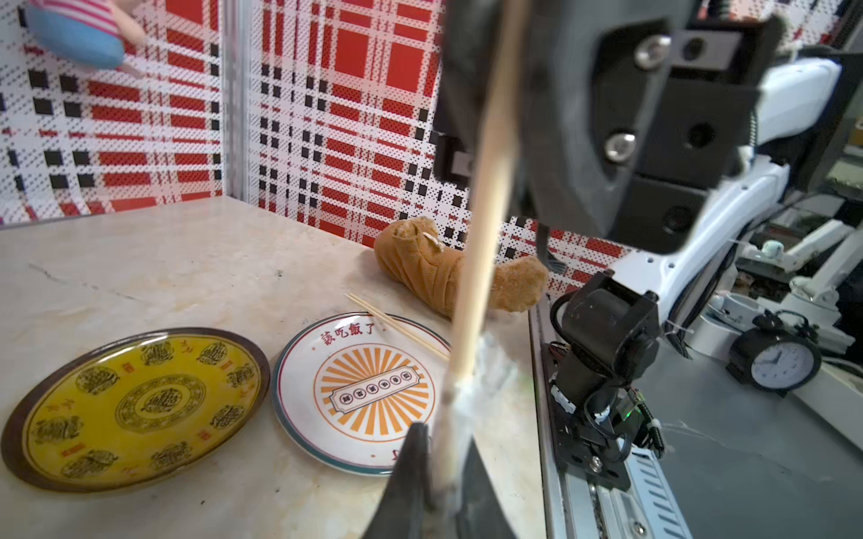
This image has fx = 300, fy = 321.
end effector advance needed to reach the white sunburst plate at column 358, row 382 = 0.166 m
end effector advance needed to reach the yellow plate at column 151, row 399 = 0.112 m
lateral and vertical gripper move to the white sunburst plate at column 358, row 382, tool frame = 0.081 m to the left; 0.154 m down
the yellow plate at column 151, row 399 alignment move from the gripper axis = 0.232 m to the left; 0.114 m down
